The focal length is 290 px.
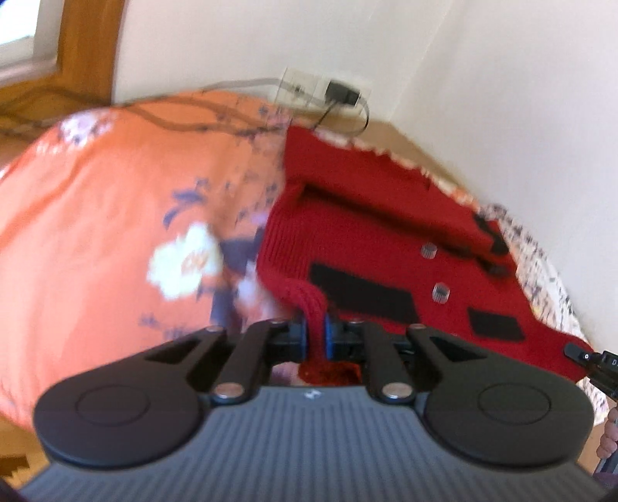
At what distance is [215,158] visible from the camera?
1.125 feet

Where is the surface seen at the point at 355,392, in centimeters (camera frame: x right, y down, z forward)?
(1.0, 3.6, 6.0)

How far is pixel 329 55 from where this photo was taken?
54.1 centimetres

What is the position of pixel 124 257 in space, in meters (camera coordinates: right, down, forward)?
(-0.160, 0.014, 0.203)

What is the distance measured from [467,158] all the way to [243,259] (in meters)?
0.687

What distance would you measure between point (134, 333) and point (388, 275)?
251mm

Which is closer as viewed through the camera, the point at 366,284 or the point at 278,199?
the point at 366,284

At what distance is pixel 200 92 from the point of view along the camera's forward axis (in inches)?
16.94

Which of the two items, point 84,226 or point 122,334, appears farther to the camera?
point 84,226

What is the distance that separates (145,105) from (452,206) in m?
0.565

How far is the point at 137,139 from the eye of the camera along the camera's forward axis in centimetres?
31.1

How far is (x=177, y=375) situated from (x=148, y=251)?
0.627ft

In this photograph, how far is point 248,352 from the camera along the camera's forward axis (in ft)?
0.258

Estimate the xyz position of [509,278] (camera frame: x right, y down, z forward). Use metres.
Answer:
(0.335, 0.064, 0.409)

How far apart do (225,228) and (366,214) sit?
184 mm

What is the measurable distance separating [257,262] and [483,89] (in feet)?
2.397

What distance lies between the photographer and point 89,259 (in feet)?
0.610

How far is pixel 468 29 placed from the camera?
1.793 ft

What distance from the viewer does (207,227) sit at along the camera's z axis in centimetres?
24.6

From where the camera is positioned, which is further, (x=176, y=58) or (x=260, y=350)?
(x=176, y=58)

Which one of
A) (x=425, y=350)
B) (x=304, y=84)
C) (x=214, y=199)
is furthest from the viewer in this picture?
(x=304, y=84)

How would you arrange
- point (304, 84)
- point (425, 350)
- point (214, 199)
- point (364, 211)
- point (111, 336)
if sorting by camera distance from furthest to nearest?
point (304, 84), point (364, 211), point (214, 199), point (111, 336), point (425, 350)

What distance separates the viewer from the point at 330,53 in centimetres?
53.9
